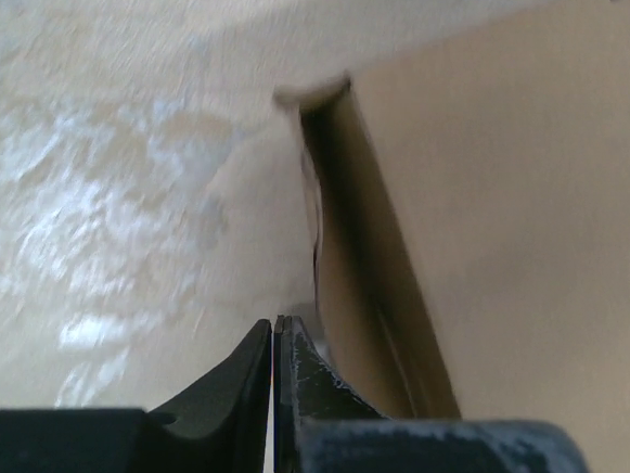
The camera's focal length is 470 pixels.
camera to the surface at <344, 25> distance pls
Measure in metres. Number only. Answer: 0.155
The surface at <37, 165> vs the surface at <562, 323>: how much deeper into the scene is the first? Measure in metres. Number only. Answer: 0.029
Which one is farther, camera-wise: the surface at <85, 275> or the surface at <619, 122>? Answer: surface at <85, 275>
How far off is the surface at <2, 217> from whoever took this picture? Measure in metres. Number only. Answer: 0.145
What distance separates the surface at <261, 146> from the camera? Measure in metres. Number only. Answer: 0.156
